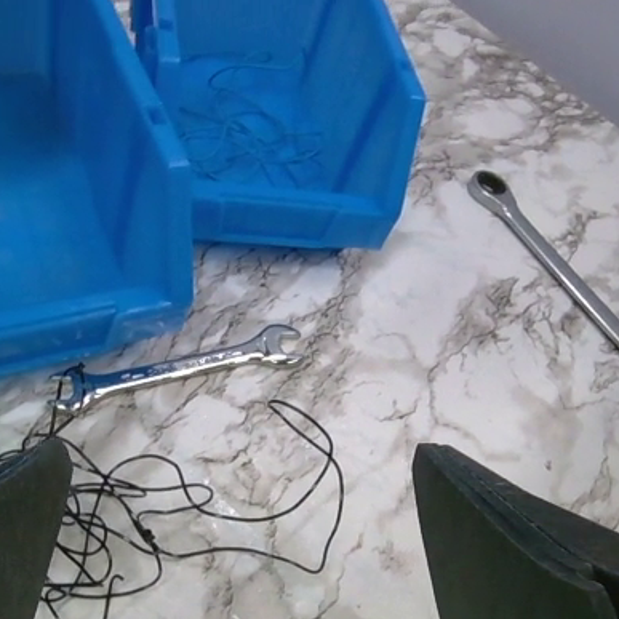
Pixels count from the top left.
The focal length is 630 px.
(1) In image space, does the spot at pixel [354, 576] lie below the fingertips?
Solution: yes
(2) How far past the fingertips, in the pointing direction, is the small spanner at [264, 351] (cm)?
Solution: about 17.1 cm
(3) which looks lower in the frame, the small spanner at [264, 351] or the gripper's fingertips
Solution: the gripper's fingertips
